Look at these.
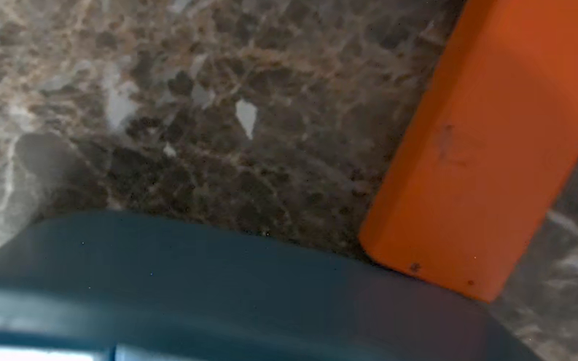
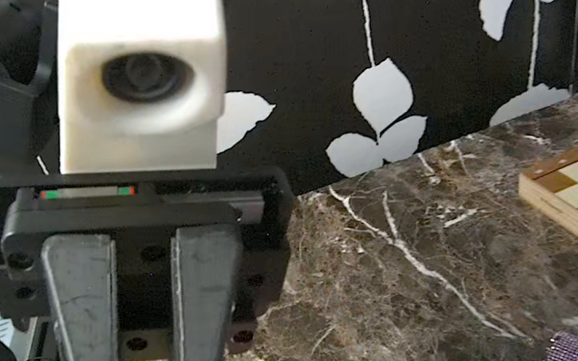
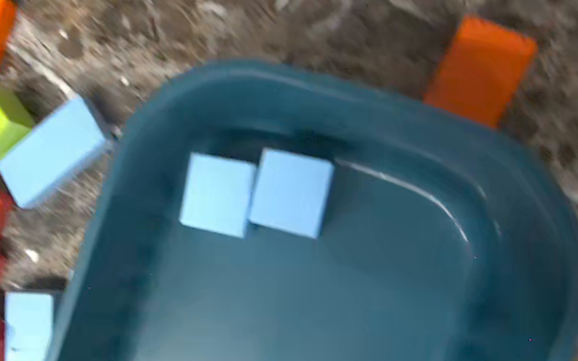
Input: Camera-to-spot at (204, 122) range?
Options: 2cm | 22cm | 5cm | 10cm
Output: 22cm
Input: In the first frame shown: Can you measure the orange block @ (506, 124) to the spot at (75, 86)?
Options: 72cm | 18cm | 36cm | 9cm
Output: 9cm
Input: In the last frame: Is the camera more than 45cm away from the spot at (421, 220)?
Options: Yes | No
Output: No
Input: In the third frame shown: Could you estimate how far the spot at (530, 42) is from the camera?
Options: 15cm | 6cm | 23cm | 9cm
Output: 23cm
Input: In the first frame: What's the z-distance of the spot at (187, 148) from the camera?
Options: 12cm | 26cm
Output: 12cm
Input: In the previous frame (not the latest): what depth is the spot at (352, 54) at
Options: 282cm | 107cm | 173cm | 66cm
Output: 66cm
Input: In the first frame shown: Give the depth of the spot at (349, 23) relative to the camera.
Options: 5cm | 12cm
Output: 12cm
